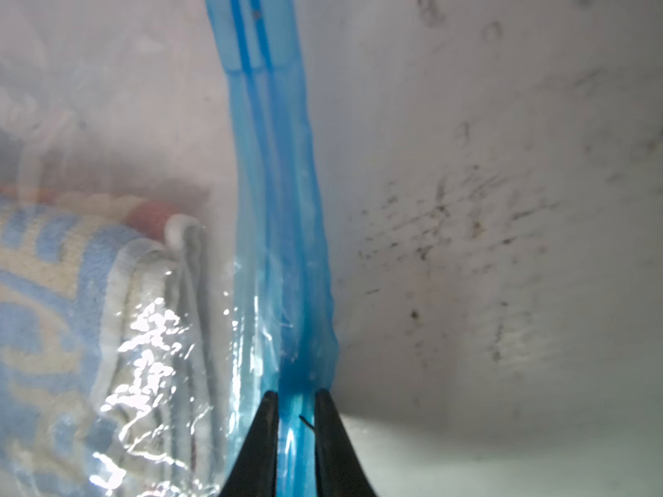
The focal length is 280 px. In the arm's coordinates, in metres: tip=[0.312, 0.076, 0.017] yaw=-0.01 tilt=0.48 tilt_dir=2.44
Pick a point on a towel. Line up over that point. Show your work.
Towel: at (54, 334)
Spot straight below the gripper: (299, 402)
Error right in the image ≈ -0.085 m
Error up in the image ≈ 0.019 m
Image right, in the arm's axes = (cos(yaw), sin(yaw)) = (cos(-0.01), sin(-0.01)) = (1.000, -0.010)
Image up, in the arm's axes = (-sin(yaw), cos(yaw)) = (0.010, 1.000)
Move = error right × image right + error up × image up = -0.085 × (1.000, -0.010) + 0.019 × (0.010, 1.000) = (-0.085, 0.020) m
New position = tip + move = (0.312, 0.076) + (-0.085, 0.020) = (0.227, 0.096) m
Length of the move = √((-0.085)² + 0.020²) = 0.087 m
Already lined up (within 0.02 m)? 0.087 ≥ 0.02, so no
